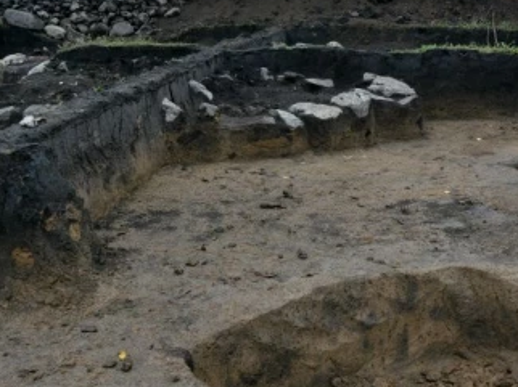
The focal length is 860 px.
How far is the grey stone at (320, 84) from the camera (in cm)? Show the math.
Opposite edges: (304, 83), (334, 84)
Physical size ≈ 30.7 cm
Size in pixels = sqrt((334 - 304)^2 + (84 - 83)^2) = 30 px
Distance = focal length * physical size / size in pixels = 860 * 30.7 / 30 = 880.1 cm
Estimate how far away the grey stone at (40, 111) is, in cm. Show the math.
Opposite edges: (23, 110), (57, 110)
Physical size ≈ 22.6 cm
Size in pixels = 57 - 23 = 34 px
Distance = focal length * physical size / size in pixels = 860 * 22.6 / 34 = 571.6 cm
